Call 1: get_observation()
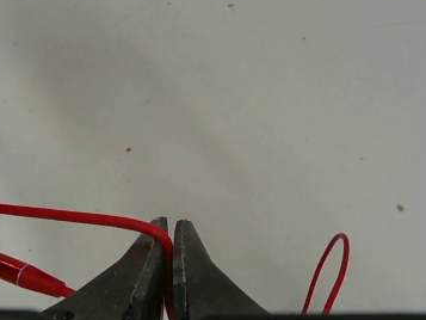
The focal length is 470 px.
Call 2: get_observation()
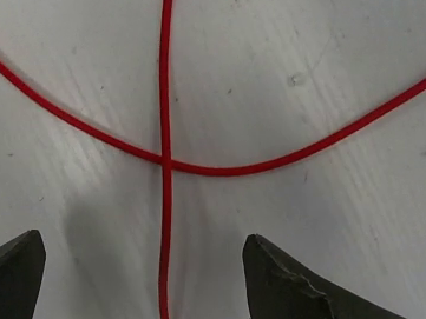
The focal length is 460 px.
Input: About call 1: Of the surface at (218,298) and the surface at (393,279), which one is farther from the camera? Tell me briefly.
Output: The surface at (393,279) lies farther out.
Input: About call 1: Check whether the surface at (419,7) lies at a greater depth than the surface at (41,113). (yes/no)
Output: Yes.
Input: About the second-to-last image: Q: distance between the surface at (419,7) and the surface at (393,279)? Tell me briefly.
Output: ~31.5 cm
